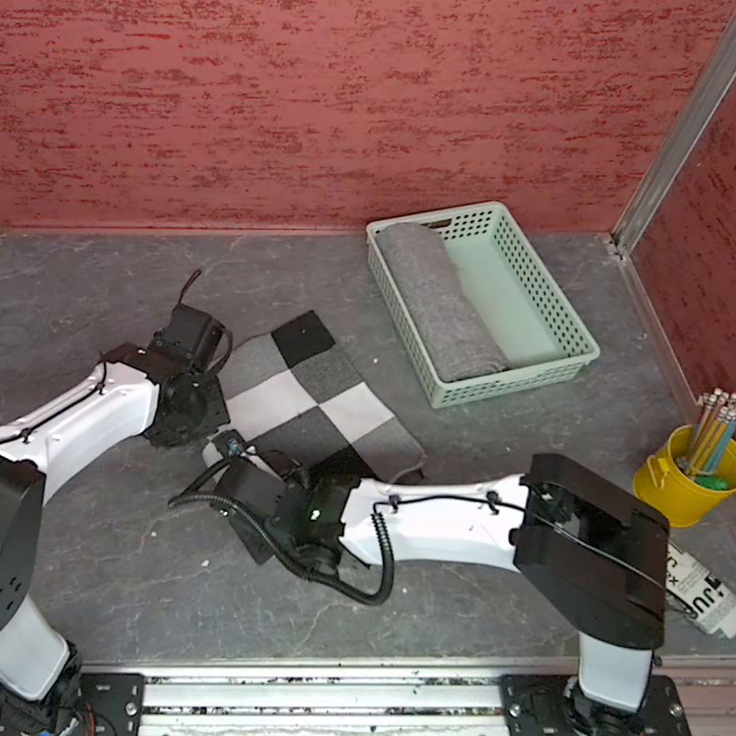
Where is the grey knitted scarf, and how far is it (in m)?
(421, 259), 1.088 m
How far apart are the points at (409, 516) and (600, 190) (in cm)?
87.1
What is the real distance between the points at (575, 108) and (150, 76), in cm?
66.5
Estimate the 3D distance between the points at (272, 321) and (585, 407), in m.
0.502
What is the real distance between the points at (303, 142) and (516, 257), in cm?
41.0
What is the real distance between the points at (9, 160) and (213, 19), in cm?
45.6
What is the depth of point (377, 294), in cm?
114.7
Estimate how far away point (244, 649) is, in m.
0.801
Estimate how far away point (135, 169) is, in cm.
115.4
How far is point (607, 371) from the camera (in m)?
1.052
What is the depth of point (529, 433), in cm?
99.0
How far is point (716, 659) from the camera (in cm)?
81.2
